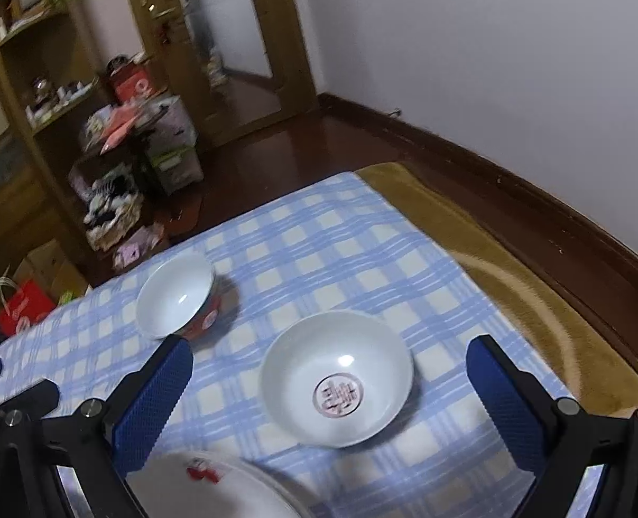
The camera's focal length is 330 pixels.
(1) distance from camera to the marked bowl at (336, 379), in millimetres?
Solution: Around 270 mm.
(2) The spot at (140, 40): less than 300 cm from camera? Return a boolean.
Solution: True
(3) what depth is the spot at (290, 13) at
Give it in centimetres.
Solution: It's 154.2 cm away.
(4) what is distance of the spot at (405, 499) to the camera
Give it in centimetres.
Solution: Close to 18.6 cm.
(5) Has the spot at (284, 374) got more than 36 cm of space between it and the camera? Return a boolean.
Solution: False
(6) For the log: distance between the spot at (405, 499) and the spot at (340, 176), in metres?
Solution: It comes to 0.473 m.
